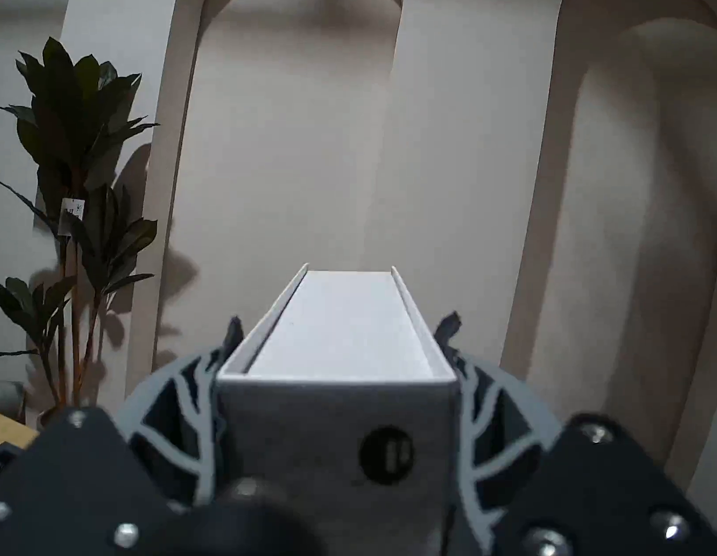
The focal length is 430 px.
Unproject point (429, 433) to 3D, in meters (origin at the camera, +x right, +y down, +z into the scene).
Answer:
(0.014, 0.031, 0.087)

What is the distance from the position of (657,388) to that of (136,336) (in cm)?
195.5

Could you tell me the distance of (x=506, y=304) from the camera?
53.45 inches

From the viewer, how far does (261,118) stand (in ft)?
5.07

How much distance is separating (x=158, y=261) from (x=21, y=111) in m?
0.73

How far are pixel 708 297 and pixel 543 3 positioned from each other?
1.20m

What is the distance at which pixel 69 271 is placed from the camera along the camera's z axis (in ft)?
4.65

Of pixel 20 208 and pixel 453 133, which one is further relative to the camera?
pixel 20 208

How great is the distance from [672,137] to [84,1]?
2.23 metres

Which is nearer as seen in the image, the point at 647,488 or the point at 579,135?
the point at 647,488

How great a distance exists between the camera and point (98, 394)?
1.58 metres

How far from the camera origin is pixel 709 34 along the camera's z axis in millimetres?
1317

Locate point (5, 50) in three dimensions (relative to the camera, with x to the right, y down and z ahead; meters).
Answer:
(-1.641, -1.025, 1.602)

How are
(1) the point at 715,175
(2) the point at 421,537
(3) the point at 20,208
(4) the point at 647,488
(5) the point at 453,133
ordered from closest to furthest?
(4) the point at 647,488 → (2) the point at 421,537 → (5) the point at 453,133 → (1) the point at 715,175 → (3) the point at 20,208

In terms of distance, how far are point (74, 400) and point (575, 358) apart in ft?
6.08

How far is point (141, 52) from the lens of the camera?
135.7 cm

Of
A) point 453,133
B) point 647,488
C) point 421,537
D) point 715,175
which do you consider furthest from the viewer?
point 715,175

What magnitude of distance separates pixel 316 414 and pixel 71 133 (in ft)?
4.87

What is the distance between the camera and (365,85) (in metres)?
1.49

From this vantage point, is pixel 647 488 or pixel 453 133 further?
pixel 453 133

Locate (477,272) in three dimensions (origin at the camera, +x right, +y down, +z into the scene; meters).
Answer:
(0.374, -0.009, 1.354)

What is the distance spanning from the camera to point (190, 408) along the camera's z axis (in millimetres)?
79

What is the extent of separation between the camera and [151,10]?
4.364ft
